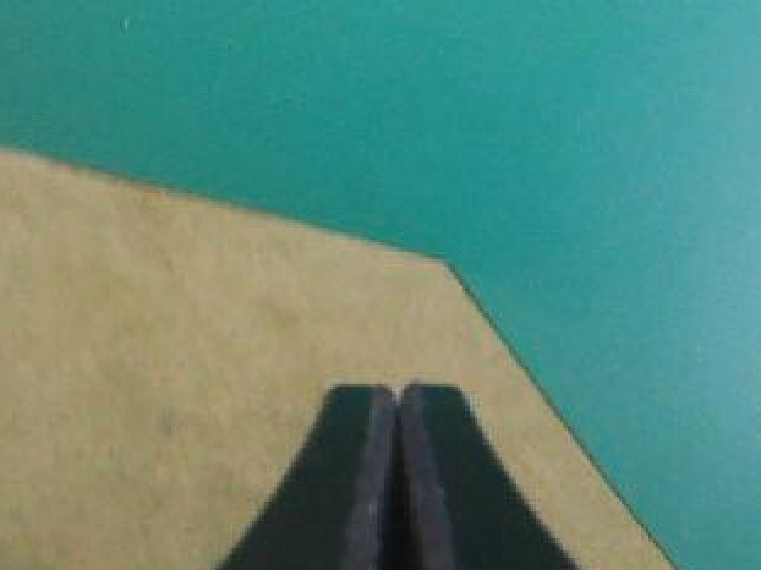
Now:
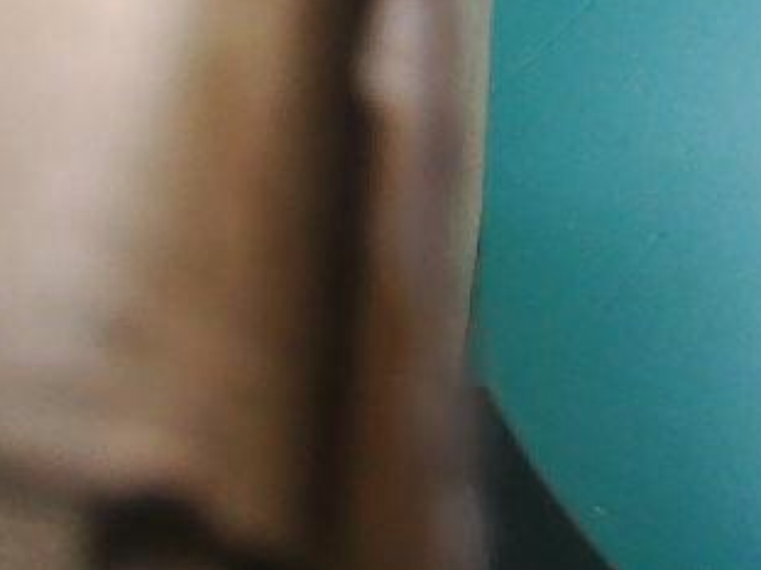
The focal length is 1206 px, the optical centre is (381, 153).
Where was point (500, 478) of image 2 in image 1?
on the gripper
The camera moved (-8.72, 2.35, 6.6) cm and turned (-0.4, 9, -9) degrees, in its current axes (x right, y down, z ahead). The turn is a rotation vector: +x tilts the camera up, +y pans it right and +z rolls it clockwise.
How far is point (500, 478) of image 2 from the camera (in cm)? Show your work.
Match in image 1: it moves with the camera, so can't triangulate
Estimated depth ~ 9.8 cm
